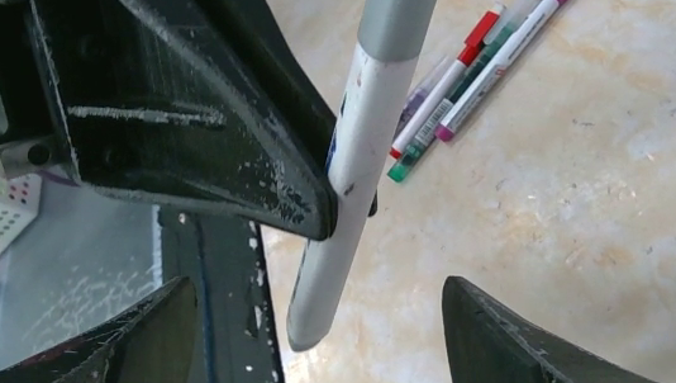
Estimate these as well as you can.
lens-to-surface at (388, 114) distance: 11 cm.
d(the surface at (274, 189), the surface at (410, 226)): 21 cm.
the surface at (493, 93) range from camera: 33 cm.
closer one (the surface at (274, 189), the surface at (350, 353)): The surface at (274, 189).
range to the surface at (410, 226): 33 cm.
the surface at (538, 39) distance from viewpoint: 32 cm.
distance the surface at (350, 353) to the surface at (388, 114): 24 cm.
